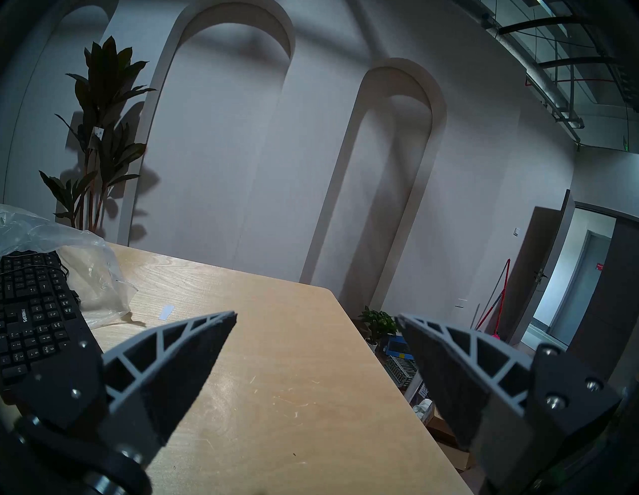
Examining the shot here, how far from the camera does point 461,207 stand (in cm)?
208.9

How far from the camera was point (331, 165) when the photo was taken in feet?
5.560

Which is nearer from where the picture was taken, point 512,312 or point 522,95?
point 522,95

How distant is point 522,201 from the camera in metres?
2.571

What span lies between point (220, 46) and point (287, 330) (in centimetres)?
193.5

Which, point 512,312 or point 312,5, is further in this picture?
point 512,312

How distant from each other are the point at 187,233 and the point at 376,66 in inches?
72.65

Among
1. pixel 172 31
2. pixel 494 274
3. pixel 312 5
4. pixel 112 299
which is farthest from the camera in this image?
pixel 494 274

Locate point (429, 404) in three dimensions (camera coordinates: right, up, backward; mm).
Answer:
(618, -883, -1256)

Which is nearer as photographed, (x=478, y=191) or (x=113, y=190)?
(x=113, y=190)

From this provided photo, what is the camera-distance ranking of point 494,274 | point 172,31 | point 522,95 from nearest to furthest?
point 172,31, point 522,95, point 494,274

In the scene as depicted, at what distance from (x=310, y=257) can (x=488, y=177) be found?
1786 mm

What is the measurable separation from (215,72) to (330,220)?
136.6 cm

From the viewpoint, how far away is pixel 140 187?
1.560 m

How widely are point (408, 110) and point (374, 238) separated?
1121 millimetres

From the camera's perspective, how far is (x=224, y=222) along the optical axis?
177.6 cm

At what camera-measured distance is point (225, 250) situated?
6.005ft

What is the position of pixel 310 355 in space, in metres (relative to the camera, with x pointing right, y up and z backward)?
(-0.015, -0.177, -0.392)

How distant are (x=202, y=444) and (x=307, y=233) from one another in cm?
161.2

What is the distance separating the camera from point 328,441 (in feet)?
0.815

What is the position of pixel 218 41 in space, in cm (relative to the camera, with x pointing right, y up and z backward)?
(-69.3, 142.0, -143.2)

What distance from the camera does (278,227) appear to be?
1717 mm

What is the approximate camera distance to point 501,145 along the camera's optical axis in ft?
6.720
